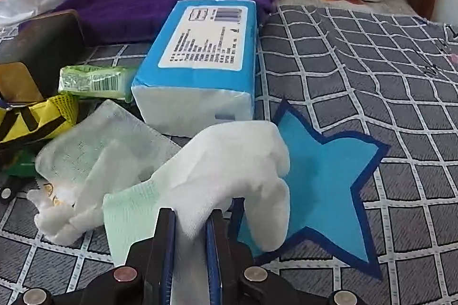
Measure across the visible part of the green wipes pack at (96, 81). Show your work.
Real size ≈ 2.9 cm
Endpoints: (95, 98), (98, 66)
Apparent size = sqrt((98 - 95)^2 + (98 - 66)^2) = 32 px
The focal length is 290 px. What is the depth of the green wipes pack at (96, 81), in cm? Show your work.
Distance from the camera = focal length * real size / apparent size = 290 * 2.9 / 32 = 26.3 cm
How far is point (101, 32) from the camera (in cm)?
35.8
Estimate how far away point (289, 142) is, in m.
0.228
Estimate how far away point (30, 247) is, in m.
0.191
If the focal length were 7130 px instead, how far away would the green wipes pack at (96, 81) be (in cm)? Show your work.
Distance from the camera = focal length * real size / apparent size = 7130 * 2.9 / 32 = 646.2 cm
